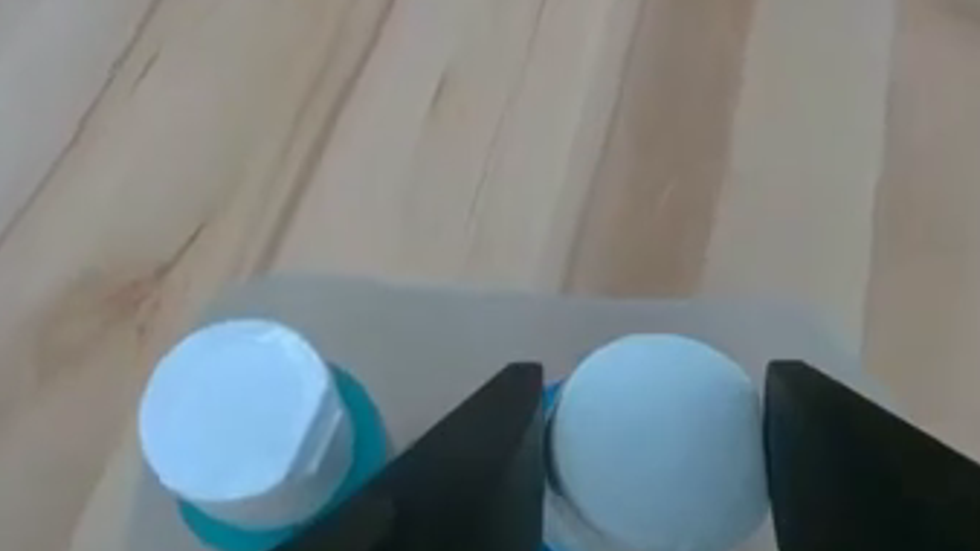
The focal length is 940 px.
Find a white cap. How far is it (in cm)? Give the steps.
Position in the image: (245, 427)
Endpoints: (197, 502), (305, 340)
Span in the image = √((305 − 197)² + (502 − 340)²) = 195 px
Actual span ≈ 2.5 cm
Depth = focal length × actual span / span in the image = 940 × 2.5 / 195 = 12.1 cm
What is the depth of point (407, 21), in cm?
29.4
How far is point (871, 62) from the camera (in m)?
0.29
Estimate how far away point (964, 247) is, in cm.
26.0
